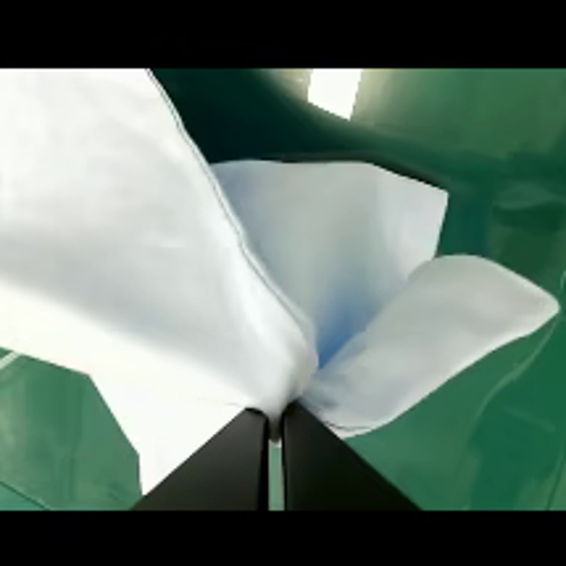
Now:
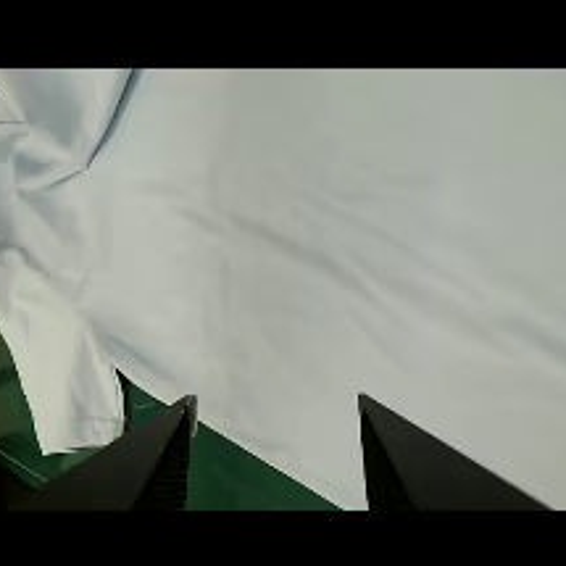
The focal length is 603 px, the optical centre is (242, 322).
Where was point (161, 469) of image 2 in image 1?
on the gripper
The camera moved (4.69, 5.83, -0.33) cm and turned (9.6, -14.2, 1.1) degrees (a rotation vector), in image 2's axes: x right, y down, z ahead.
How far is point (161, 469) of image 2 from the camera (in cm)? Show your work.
Match in image 1: it moves with the camera, so can't triangulate
Estimated depth ≈ 13.4 cm
